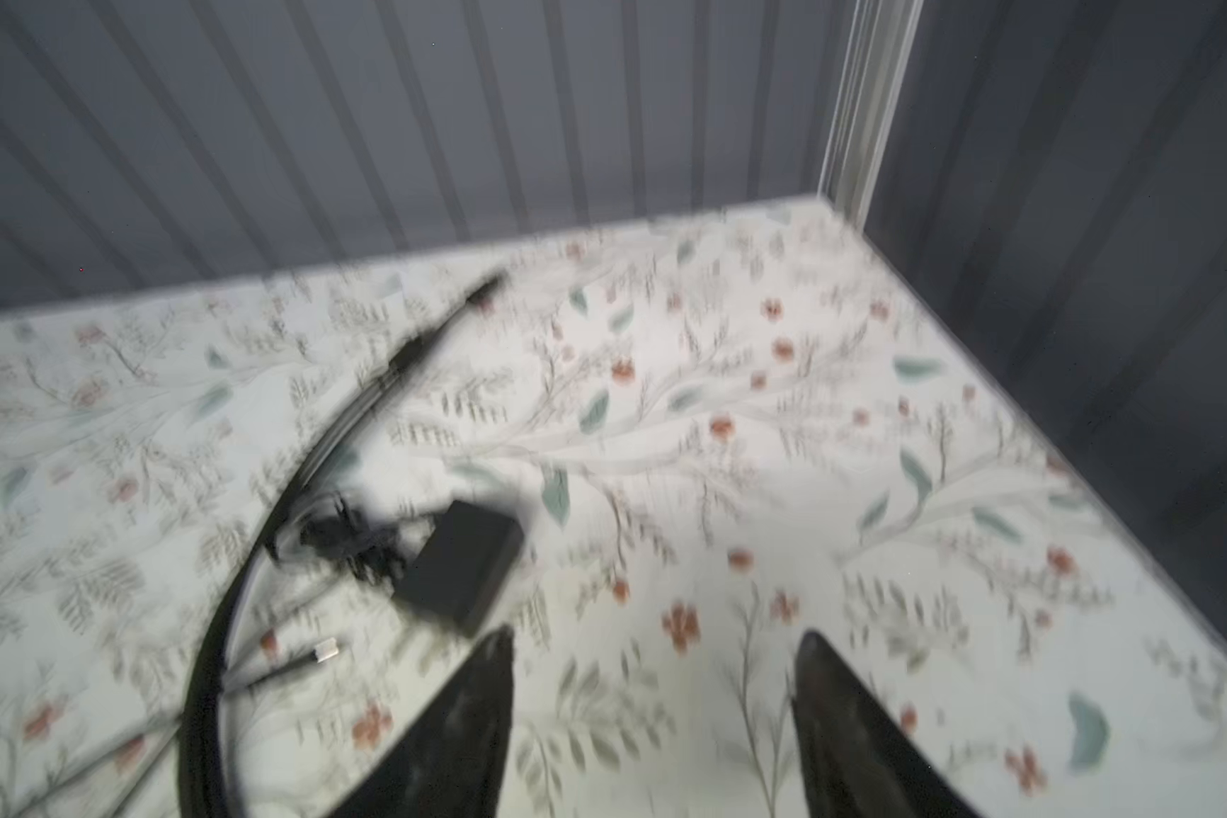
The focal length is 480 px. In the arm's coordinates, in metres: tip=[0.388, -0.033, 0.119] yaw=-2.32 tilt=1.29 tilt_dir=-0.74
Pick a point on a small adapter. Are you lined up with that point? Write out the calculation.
Small adapter: pixel (464, 564)
Where the gripper would land if it went straight down: (657, 779)
Gap right in the picture ≈ -0.079 m
Gap up in the picture ≈ 0.064 m
Picture right, in the arm's axes = (cos(yaw), sin(yaw)) = (cos(-2.32), sin(-2.32)) = (-0.681, -0.732)
Picture up, in the arm's axes = (-sin(yaw), cos(yaw)) = (0.732, -0.681)
Move = gap right · picture right + gap up · picture up = -0.079 · (-0.681, -0.732) + 0.064 · (0.732, -0.681) = (0.101, 0.014) m
Target = tip + move = (0.388, -0.033) + (0.101, 0.014) = (0.489, -0.019) m
Distance to move = √(0.101² + 0.014²) = 0.102 m
Lined up (within 0.02 m)? 0.102 ≥ 0.02, so no
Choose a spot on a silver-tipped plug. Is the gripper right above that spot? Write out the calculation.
Silver-tipped plug: pixel (326, 649)
Where the gripper would land if it went straight down: (657, 779)
Gap right in the picture ≈ -0.141 m
Gap up in the picture ≈ 0.043 m
Picture right, in the arm's axes = (cos(yaw), sin(yaw)) = (cos(-2.32), sin(-2.32)) = (-0.681, -0.732)
Picture up, in the arm's axes = (-sin(yaw), cos(yaw)) = (0.732, -0.681)
Move = gap right · picture right + gap up · picture up = -0.141 · (-0.681, -0.732) + 0.043 · (0.732, -0.681) = (0.127, 0.074) m
Target = tip + move = (0.388, -0.033) + (0.127, 0.074) = (0.515, 0.041) m
Distance to move = √(0.127² + 0.074²) = 0.147 m
Lined up (within 0.02 m)? 0.147 ≥ 0.02, so no
